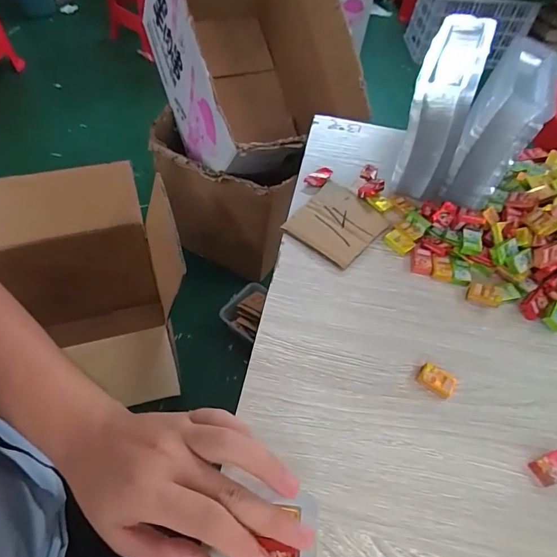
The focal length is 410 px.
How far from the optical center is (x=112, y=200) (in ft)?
2.742

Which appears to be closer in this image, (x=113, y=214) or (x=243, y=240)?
(x=113, y=214)

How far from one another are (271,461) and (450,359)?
19.0cm

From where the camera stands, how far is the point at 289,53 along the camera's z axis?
1.252 metres

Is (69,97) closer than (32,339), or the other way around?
(32,339)

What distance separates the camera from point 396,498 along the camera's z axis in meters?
0.275

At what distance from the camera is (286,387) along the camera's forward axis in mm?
313

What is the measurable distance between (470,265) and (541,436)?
161mm

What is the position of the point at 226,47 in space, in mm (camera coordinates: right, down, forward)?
(-163, -675, 1235)

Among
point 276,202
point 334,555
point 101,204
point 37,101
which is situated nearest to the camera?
point 334,555

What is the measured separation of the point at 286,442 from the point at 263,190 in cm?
74.1

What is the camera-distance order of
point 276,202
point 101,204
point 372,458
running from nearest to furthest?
point 372,458
point 101,204
point 276,202

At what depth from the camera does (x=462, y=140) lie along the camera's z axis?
413 mm

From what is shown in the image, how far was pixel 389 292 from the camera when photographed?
0.386m

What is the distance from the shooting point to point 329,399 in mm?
312

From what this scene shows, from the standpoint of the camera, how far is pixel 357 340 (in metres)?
0.350

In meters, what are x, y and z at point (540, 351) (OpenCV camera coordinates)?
(0.219, 0.063, 0.366)

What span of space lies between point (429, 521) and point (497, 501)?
0.053m

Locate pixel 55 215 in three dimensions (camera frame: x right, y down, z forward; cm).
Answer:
(-47.1, -12.9, 81.9)

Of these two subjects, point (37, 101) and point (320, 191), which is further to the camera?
point (37, 101)

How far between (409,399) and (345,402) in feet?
0.166

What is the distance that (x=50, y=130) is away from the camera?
1.869 meters

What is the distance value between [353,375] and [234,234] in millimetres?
844
